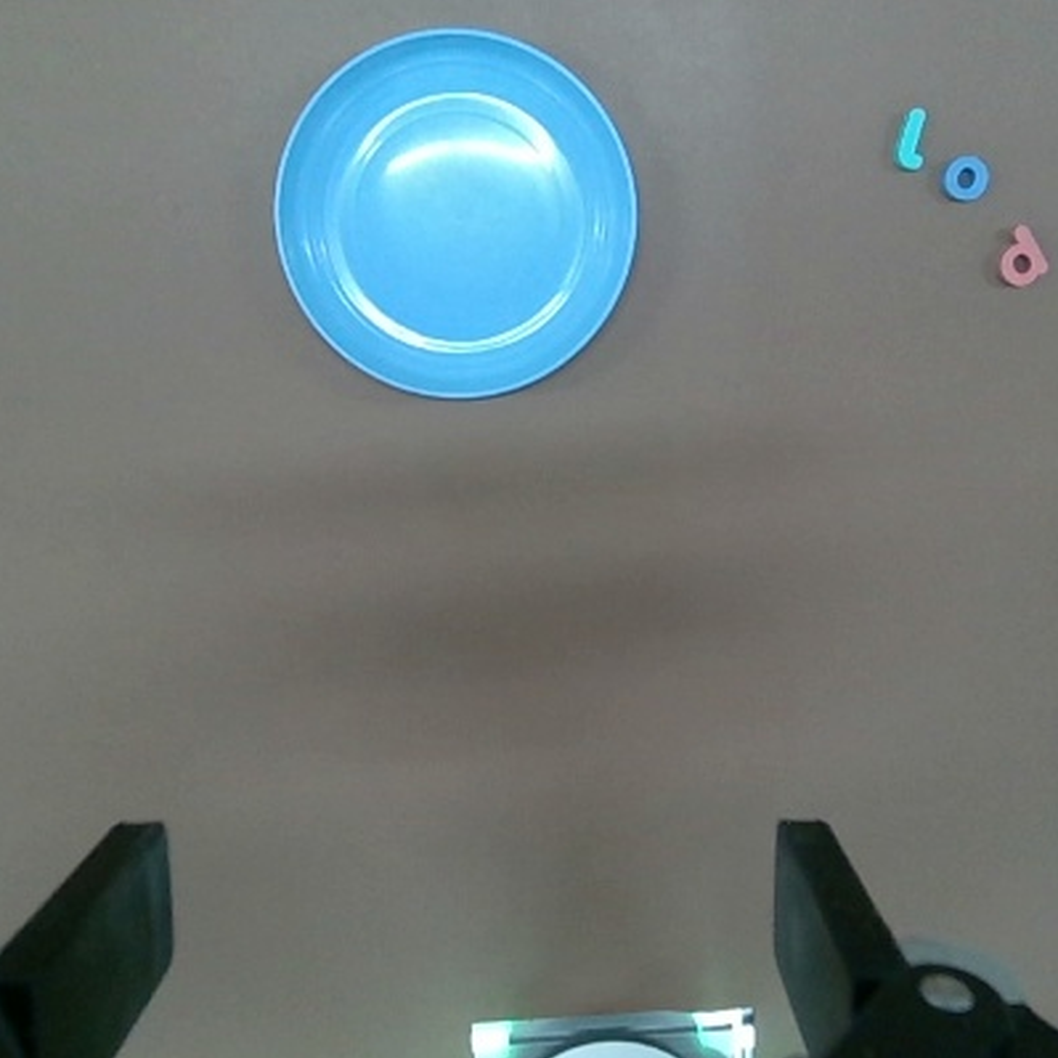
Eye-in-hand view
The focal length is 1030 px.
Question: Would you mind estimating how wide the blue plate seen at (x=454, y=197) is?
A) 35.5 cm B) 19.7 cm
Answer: B

